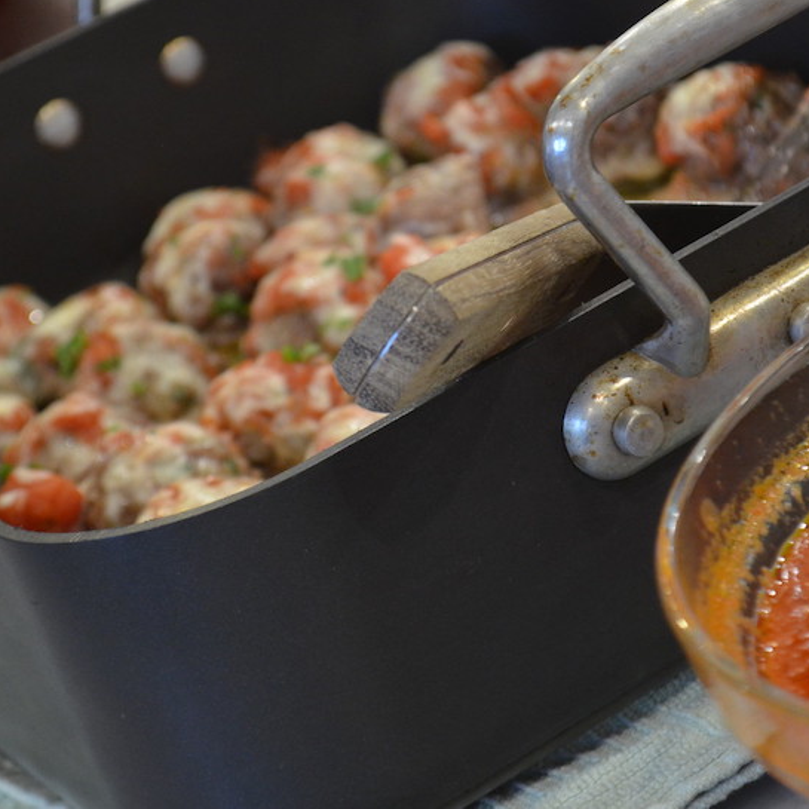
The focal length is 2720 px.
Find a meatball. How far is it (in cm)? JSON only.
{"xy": [159, 471], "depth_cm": 71.9}
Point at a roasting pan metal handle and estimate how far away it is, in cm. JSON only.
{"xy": [785, 290], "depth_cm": 61.8}
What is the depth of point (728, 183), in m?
0.820
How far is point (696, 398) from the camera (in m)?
0.611
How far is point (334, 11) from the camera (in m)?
0.964
